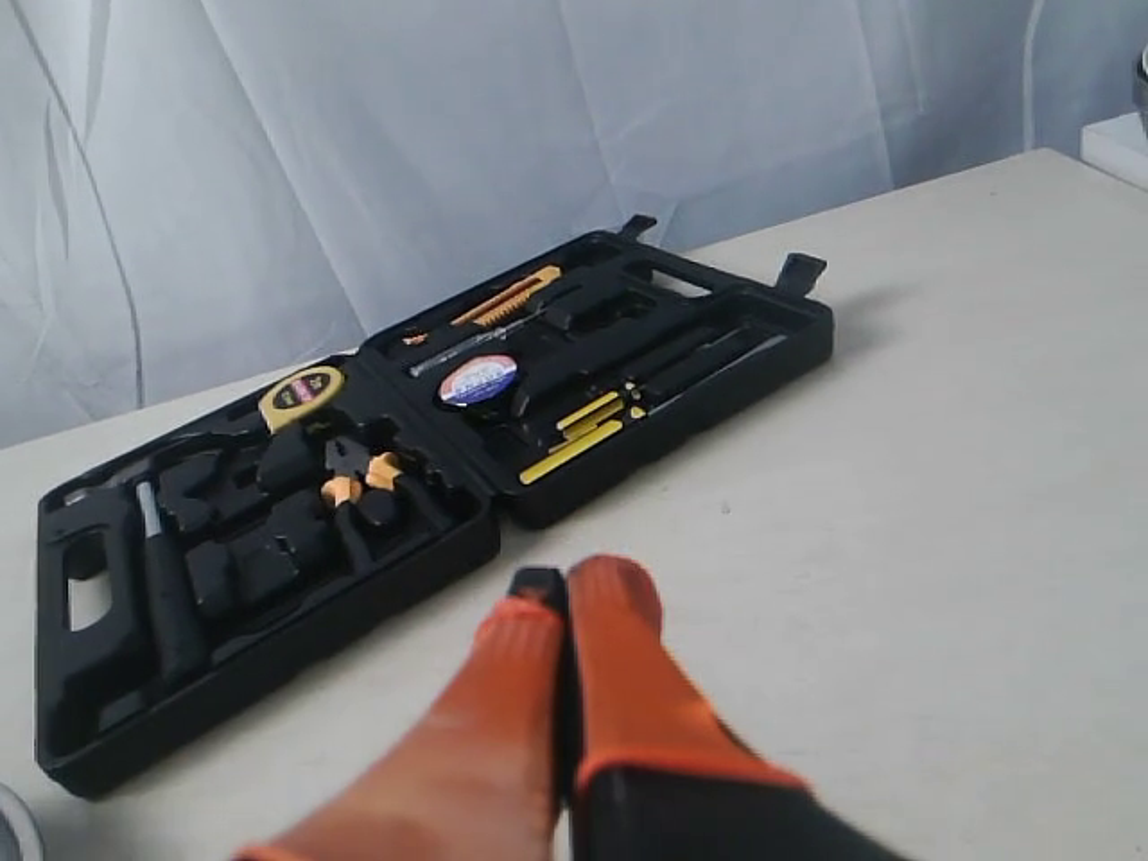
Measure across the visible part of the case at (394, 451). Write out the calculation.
True size ≈ 43.1 cm
Endpoints: (36, 667), (703, 266)
Apparent size = √((703 - 36)² + (667 - 266)²) = 778 px
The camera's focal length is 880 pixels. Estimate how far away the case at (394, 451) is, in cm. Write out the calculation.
Depth = focal length × true size / apparent size = 880 × 43.1 / 778 = 48.8 cm
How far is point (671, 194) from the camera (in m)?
0.702
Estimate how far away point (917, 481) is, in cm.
39.4
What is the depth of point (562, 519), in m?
0.440
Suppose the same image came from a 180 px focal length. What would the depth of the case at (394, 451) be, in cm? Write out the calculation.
Depth = focal length × true size / apparent size = 180 × 43.1 / 778 = 10.0 cm
